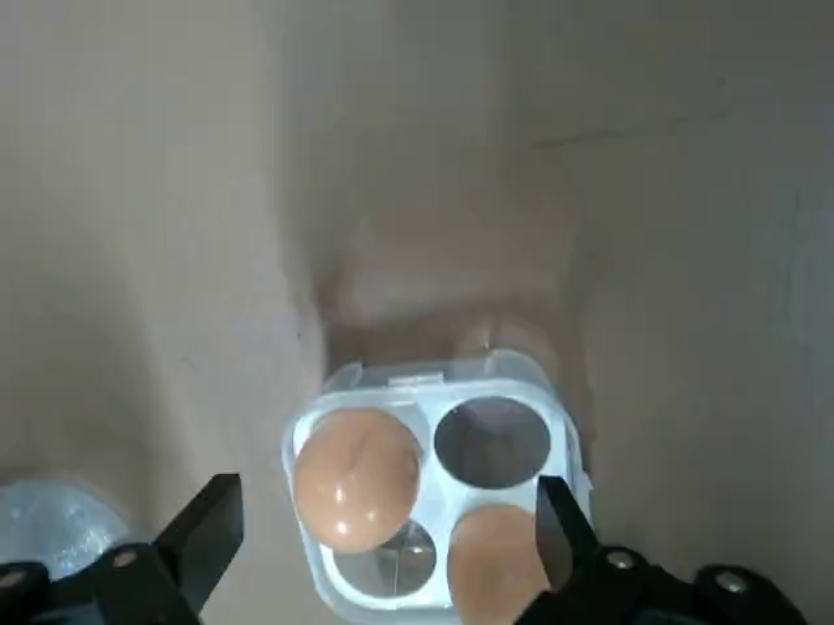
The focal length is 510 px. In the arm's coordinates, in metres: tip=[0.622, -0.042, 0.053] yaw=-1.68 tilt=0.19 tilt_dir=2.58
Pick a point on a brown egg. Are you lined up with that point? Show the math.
Brown egg: pixel (357, 465)
Where the gripper would land: (395, 470)
Offset right in the picture ≈ -0.012 m
Offset up in the picture ≈ 0.003 m
Picture right, in the arm's axes = (cos(yaw), sin(yaw)) = (cos(-1.68), sin(-1.68)) = (-0.109, -0.994)
Picture up, in the arm's axes = (-sin(yaw), cos(yaw)) = (0.994, -0.109)
Move = offset right × picture right + offset up × picture up = -0.012 × (-0.109, -0.994) + 0.003 × (0.994, -0.109) = (0.004, 0.012) m
New position = tip + move = (0.622, -0.042) + (0.004, 0.012) = (0.626, -0.030) m
Length of the move = √(0.004² + 0.012²) = 0.013 m
Lined up (within 0.02 m)? 0.013 < 0.02, so yes
